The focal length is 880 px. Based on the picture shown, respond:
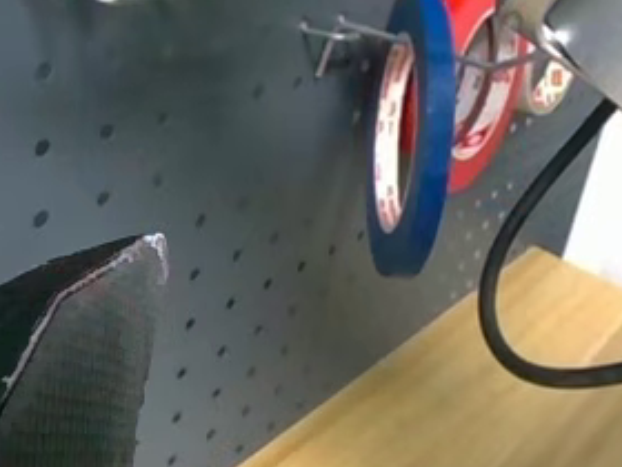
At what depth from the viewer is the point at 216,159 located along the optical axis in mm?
332

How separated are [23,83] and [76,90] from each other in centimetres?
1.9

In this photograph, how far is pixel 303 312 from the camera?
0.436 m

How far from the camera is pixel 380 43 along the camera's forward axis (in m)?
0.379

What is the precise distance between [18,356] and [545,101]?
1.681ft

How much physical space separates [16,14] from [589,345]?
0.452 m

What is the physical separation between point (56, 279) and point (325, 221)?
33.6 centimetres

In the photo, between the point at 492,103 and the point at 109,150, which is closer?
the point at 109,150

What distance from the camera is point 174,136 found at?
30.8 centimetres

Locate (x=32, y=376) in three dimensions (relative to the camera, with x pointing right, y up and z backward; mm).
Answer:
(-22, -11, -73)

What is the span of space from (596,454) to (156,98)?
335mm

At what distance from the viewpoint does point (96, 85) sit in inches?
10.69

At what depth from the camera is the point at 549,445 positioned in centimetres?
48.9

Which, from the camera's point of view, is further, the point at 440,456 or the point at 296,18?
the point at 440,456

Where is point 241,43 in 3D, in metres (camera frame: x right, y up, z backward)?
(-0.025, 0.068, -0.315)

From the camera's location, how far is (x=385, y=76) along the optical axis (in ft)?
1.212

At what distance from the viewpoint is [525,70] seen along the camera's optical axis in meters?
0.496

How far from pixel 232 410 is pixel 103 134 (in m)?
0.178

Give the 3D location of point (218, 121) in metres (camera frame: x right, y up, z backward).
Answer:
(-0.033, 0.041, -0.324)

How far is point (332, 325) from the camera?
465 millimetres
